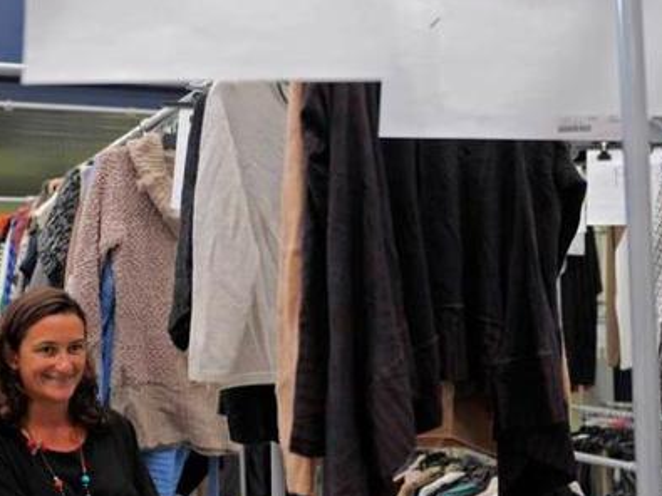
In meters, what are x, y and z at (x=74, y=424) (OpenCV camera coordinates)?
(-0.59, 0.41, 2.53)

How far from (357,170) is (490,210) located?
23 cm

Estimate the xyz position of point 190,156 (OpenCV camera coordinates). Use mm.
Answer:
(-304, -198, 2356)

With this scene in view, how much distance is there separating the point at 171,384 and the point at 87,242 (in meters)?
0.49

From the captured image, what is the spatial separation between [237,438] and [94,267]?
49.0 inches

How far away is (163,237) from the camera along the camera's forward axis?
3.27 m

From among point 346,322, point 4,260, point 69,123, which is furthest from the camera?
point 69,123

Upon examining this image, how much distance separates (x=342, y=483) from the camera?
4.44 feet

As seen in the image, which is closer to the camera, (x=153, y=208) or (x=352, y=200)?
(x=352, y=200)

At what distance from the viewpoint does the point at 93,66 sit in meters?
1.07

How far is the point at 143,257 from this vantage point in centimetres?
321

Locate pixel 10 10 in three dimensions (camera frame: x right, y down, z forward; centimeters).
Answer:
(-185, -137, 636)

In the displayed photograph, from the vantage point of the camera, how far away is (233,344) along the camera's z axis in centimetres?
190

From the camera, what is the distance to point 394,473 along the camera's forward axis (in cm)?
137

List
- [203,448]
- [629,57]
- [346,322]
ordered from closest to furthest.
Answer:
1. [629,57]
2. [346,322]
3. [203,448]

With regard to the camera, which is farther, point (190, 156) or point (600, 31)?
point (190, 156)

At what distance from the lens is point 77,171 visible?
142 inches

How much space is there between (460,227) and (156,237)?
71.7 inches

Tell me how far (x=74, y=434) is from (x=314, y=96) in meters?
1.33

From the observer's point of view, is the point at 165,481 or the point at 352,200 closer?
the point at 352,200

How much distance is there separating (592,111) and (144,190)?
2.19 m

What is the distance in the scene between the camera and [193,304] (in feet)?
6.58

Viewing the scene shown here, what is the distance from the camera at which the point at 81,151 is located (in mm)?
7919
